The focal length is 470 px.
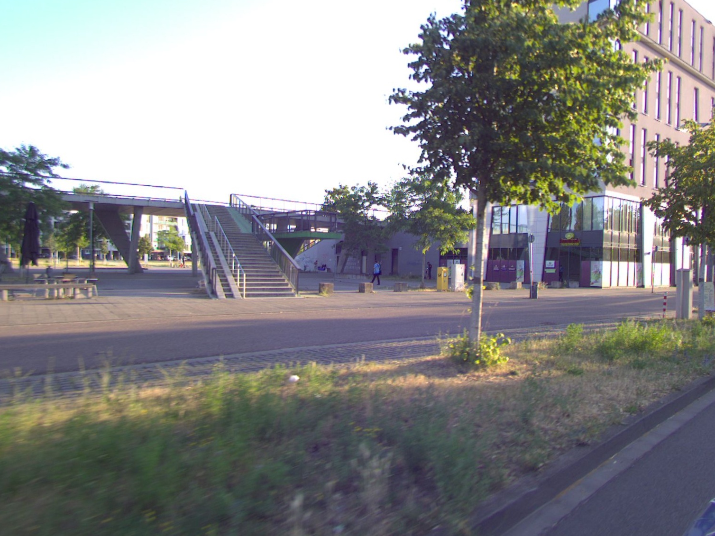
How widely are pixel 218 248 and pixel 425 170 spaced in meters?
19.0

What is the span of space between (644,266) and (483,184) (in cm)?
3924

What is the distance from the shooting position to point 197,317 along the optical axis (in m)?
12.6

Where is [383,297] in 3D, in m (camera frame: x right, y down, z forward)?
(1.08, 1.21, 19.87)

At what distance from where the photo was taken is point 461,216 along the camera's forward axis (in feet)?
94.0

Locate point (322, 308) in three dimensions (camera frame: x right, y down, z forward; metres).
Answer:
(-1.19, 1.31, 15.77)

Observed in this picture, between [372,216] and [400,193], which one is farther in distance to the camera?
[372,216]

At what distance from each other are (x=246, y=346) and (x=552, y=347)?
219 inches

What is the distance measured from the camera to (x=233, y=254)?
23969 mm

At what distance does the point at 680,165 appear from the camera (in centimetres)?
1221

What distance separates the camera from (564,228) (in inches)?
1510

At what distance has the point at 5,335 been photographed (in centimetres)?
936

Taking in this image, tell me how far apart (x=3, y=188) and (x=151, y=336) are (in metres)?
24.6

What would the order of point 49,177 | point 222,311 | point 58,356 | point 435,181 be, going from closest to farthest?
point 435,181 → point 58,356 → point 222,311 → point 49,177

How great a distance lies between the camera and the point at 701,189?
11.5 meters

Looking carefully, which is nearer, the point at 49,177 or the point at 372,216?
the point at 49,177

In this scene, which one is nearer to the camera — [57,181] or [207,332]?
[207,332]

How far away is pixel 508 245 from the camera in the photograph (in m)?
42.8

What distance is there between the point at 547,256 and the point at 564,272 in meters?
2.06

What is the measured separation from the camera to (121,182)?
37725 millimetres

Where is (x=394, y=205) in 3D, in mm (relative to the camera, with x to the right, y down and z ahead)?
(2357, -3855, 30225)

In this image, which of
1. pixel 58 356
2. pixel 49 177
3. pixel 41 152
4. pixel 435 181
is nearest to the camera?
pixel 435 181

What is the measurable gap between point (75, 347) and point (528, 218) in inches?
1531
